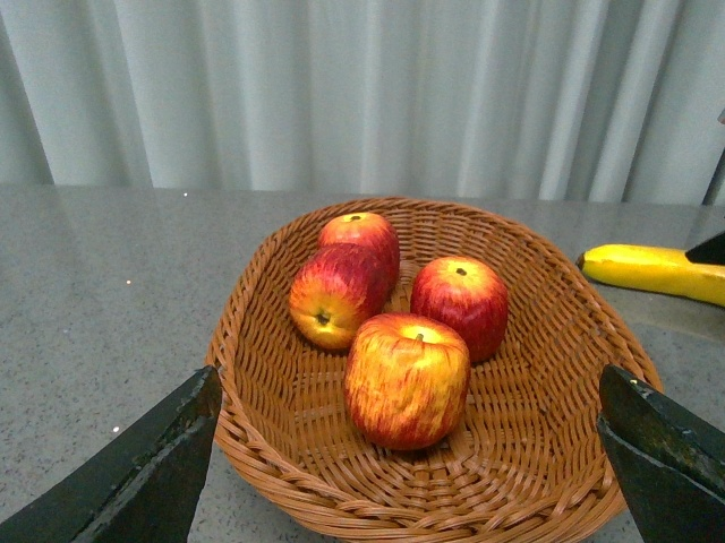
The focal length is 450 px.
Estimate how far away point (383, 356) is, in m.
0.226
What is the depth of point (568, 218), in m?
0.591
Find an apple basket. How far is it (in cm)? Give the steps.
Position in the image: (522, 474)
Edge pixels: (207, 363), (658, 377)
Span in pixels = sqrt((658 - 207)^2 + (377 - 363)^2) = 451 px
True span ≈ 23.2 cm
Distance from the camera = focal length * true span / span in pixels = 450 * 23.2 / 451 = 23.1 cm
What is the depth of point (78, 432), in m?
0.276
